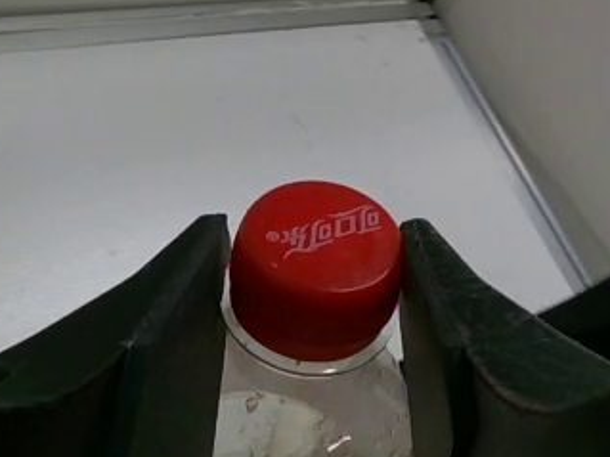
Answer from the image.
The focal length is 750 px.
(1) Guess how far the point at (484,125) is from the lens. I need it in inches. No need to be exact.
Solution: 37 inches or so.
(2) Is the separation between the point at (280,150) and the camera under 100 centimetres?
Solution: yes
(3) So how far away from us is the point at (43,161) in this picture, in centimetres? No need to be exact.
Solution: About 65 centimetres.
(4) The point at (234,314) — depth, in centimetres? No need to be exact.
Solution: It's 14 centimetres away.
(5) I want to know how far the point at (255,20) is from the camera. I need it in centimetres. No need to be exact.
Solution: I'd say 84 centimetres.
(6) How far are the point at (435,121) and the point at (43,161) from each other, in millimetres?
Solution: Somewhere around 464 millimetres.
